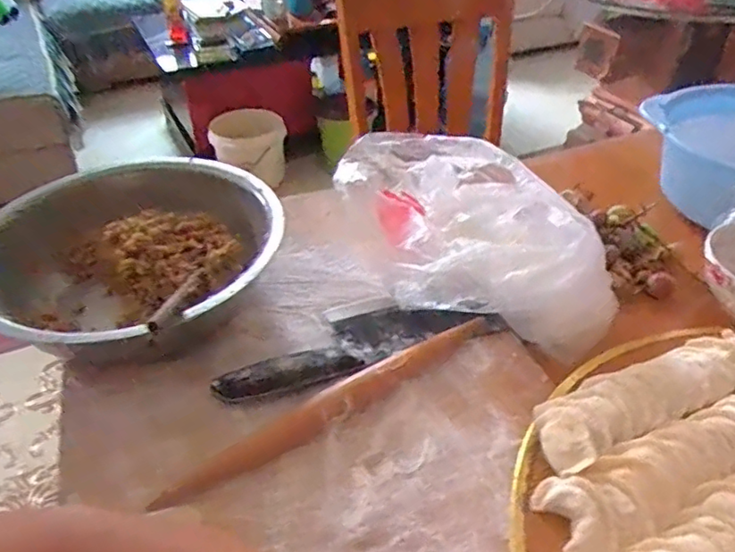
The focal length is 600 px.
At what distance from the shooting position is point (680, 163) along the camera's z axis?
0.721 meters

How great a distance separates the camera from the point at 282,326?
0.565 m

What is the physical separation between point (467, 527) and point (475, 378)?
5.30 inches

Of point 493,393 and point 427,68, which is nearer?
point 493,393

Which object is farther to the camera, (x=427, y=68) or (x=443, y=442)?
(x=427, y=68)

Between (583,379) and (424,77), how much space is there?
3.687 feet

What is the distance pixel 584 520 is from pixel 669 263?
0.371m

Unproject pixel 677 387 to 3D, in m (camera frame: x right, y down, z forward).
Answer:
(0.252, 0.090, 0.489)

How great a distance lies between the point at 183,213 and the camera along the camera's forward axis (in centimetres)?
60.8

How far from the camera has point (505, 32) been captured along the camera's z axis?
1.465 m

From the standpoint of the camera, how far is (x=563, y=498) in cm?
40.0

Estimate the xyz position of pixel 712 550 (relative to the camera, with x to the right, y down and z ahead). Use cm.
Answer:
(21.4, 17.0, 37.3)

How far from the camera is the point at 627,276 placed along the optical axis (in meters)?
0.641

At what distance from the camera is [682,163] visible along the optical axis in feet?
2.362

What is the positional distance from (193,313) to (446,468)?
0.742ft

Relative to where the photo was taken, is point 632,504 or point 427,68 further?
point 427,68

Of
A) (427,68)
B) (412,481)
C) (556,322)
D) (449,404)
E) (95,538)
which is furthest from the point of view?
(427,68)

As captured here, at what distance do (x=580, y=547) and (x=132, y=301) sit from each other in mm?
441

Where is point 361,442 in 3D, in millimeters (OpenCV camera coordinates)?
(-5, 128, 458)

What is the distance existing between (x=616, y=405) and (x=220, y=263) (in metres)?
0.381

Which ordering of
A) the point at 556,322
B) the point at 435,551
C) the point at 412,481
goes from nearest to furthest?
the point at 435,551, the point at 412,481, the point at 556,322

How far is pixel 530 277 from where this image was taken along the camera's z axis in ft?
1.660

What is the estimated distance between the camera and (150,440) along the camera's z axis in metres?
0.469
